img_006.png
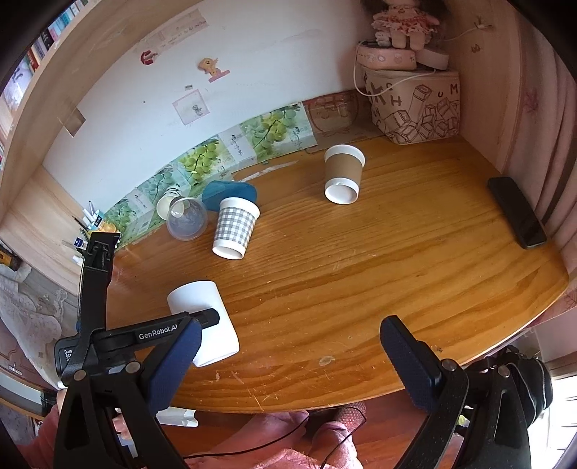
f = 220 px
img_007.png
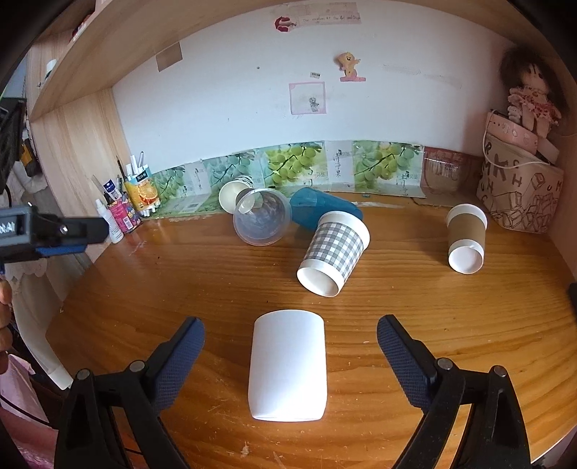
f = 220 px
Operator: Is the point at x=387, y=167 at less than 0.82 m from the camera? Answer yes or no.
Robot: yes
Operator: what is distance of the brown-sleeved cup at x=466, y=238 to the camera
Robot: 0.221 m.
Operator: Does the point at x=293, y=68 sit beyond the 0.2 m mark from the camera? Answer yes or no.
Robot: yes
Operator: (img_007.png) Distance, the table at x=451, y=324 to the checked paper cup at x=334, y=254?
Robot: About 0.161 m.
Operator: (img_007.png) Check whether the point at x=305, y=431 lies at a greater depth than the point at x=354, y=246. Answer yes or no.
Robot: no
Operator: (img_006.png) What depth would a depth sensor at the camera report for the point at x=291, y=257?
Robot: The point at x=291, y=257 sits about 0.333 m away.
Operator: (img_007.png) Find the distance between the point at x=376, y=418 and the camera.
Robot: 0.145 m or so.
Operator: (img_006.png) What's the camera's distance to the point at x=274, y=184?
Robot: 0.442 m from the camera.
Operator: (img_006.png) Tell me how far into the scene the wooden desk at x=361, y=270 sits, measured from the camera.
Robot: Roughly 0.286 m from the viewpoint.
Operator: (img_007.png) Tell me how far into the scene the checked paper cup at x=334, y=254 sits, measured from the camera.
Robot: The checked paper cup at x=334, y=254 sits about 0.232 m away.
